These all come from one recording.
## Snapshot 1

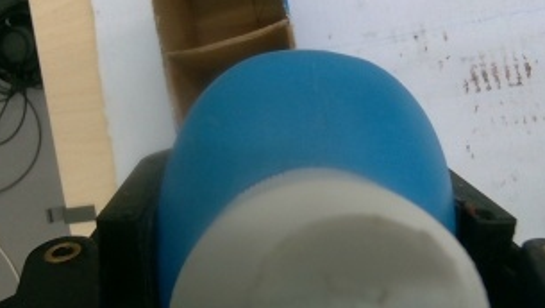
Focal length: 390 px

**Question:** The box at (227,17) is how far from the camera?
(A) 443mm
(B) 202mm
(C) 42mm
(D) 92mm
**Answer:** (A) 443mm

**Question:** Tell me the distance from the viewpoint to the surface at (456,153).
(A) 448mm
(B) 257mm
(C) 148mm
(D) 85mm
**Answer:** (A) 448mm

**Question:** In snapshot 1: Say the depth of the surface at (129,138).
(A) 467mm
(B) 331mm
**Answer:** (A) 467mm

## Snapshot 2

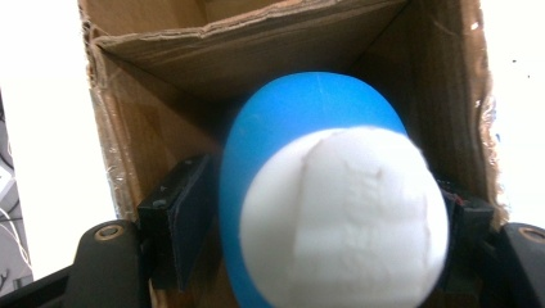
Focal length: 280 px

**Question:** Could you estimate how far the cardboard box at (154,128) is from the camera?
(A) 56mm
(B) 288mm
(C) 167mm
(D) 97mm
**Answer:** (D) 97mm

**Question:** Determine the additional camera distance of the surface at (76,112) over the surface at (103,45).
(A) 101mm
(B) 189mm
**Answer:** (B) 189mm

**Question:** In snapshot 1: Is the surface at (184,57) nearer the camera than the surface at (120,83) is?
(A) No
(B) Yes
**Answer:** (B) Yes

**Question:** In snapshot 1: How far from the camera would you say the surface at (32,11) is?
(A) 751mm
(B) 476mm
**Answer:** (B) 476mm

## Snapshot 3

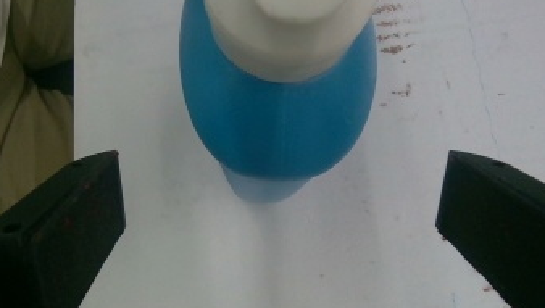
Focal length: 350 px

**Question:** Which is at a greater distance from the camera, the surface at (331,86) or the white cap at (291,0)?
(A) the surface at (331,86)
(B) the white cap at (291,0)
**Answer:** (A) the surface at (331,86)

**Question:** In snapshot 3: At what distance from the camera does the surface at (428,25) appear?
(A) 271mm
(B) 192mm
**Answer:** (A) 271mm

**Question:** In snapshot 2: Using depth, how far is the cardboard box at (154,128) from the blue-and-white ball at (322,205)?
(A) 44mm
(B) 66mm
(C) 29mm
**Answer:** (B) 66mm

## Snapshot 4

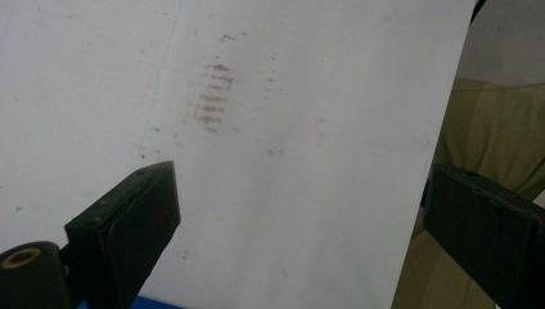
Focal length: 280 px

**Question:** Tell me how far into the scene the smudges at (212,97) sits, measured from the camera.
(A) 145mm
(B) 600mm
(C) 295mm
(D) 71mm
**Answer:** (C) 295mm

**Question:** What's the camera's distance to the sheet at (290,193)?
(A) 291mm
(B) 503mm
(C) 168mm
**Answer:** (A) 291mm

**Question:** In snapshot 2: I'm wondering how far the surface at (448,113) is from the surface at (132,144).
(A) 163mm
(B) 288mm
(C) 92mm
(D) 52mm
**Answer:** (C) 92mm

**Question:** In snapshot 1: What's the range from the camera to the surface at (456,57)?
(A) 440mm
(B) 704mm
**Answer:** (A) 440mm

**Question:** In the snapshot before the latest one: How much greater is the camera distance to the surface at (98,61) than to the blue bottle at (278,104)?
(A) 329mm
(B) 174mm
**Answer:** (B) 174mm

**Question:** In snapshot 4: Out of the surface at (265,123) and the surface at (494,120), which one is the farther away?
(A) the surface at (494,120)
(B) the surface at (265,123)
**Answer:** (A) the surface at (494,120)

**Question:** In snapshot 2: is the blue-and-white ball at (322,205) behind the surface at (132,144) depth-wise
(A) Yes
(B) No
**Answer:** (B) No

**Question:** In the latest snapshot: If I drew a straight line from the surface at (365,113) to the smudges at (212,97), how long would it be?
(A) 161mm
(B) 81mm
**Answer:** (A) 161mm

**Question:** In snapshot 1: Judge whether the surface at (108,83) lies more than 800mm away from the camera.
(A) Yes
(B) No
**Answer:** (B) No

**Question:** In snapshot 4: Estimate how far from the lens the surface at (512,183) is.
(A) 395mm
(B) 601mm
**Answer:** (A) 395mm

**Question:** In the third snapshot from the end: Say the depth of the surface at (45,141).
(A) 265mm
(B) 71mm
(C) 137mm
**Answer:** (A) 265mm

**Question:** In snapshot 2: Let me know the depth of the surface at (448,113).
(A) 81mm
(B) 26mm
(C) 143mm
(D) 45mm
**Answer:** (A) 81mm

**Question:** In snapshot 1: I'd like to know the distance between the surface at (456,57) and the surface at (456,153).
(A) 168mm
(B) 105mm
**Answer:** (B) 105mm

